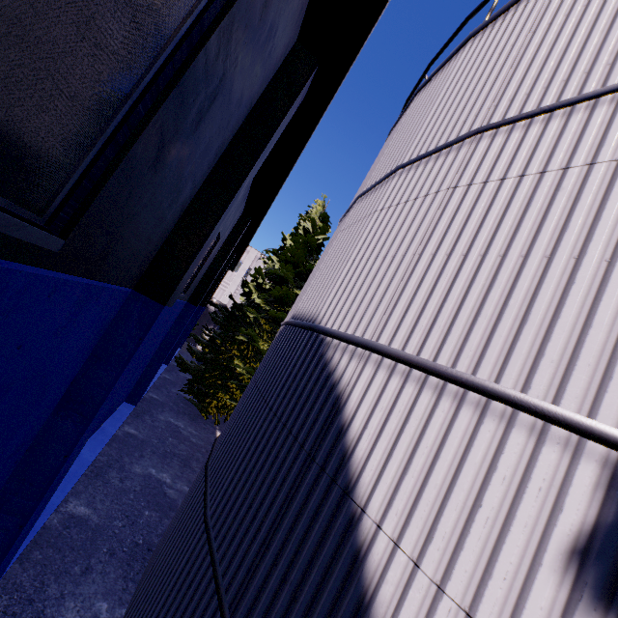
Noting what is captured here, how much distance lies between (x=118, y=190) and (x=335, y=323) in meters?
2.88

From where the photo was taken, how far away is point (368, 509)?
8.58ft

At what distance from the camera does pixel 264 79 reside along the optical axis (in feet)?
15.7

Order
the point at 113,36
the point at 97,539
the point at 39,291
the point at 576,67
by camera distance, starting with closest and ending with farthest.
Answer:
1. the point at 113,36
2. the point at 39,291
3. the point at 576,67
4. the point at 97,539

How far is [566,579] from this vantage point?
1741mm

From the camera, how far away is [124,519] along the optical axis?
743 centimetres

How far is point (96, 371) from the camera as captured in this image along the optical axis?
4.44 m

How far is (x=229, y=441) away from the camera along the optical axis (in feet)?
17.8

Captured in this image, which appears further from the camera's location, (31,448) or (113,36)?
(31,448)

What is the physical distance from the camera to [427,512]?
2299 mm

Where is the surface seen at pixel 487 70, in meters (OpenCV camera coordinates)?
(2.65, -3.56, 4.60)

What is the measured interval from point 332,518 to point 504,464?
1.55 metres

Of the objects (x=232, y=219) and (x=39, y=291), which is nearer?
(x=39, y=291)

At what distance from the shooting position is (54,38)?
56.8 inches

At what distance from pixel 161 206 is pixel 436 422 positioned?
3.74m

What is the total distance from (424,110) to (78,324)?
660 cm

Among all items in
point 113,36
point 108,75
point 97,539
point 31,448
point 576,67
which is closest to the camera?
point 113,36

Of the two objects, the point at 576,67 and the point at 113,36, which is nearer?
the point at 113,36

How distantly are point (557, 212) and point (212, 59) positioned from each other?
3339 millimetres

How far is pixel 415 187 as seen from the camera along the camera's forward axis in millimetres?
4488

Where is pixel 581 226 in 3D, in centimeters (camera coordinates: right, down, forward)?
(222, -67, 251)

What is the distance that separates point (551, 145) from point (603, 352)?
222cm

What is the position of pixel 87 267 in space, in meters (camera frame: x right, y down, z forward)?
(-2.00, -0.37, 2.79)
